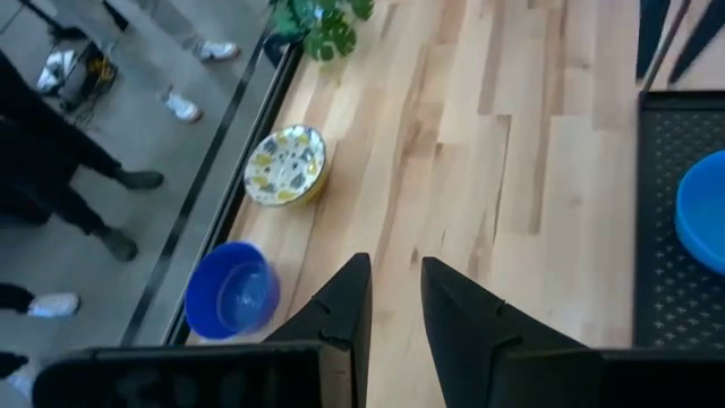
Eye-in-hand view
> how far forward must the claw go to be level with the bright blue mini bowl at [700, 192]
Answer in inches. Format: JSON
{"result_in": 9.0}
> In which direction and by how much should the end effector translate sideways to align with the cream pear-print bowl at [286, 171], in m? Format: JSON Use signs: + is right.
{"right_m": -0.126}
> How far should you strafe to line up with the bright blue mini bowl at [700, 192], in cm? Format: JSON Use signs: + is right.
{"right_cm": 30.1}
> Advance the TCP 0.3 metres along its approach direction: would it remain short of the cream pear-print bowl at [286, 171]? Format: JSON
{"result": true}
